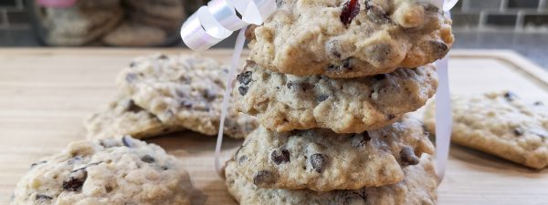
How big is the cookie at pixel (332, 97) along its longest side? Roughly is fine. That's around 0.07 meters.
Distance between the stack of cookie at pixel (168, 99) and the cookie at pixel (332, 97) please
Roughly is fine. Just about 0.12 meters.
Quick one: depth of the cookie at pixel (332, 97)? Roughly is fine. I'd estimate 0.30 meters.
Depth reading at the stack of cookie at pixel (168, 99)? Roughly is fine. Approximately 0.40 meters.
